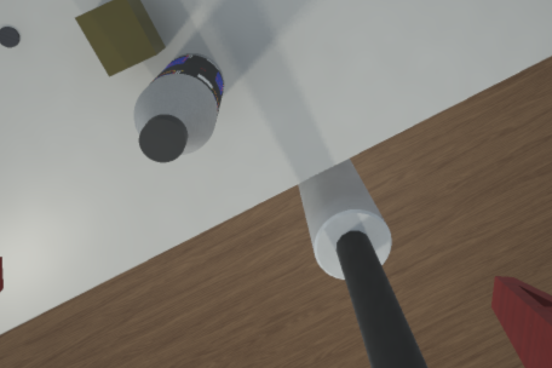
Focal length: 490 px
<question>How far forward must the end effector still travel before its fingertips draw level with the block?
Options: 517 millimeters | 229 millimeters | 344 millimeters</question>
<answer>344 millimeters</answer>
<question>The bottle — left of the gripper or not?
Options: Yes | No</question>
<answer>Yes</answer>
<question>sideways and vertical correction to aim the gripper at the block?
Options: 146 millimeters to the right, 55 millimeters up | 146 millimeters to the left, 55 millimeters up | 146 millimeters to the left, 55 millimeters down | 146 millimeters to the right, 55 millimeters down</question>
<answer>146 millimeters to the left, 55 millimeters up</answer>
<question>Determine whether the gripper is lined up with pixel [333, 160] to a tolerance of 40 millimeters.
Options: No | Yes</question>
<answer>No</answer>
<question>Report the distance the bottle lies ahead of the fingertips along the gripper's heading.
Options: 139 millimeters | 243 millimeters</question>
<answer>243 millimeters</answer>
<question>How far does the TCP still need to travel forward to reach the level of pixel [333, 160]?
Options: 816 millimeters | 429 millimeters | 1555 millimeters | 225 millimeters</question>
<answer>429 millimeters</answer>
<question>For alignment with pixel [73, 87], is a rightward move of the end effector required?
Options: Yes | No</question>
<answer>No</answer>
